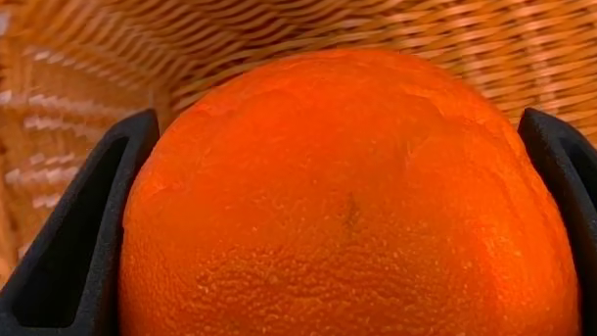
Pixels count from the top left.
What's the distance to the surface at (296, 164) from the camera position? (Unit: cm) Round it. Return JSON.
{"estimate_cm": 8}

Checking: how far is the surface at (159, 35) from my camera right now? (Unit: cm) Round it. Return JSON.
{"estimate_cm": 26}

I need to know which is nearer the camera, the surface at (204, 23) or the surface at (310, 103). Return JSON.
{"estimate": "surface at (310, 103)"}

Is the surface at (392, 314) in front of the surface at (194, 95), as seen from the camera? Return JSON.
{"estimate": true}

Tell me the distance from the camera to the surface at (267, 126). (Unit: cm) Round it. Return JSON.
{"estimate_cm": 8}

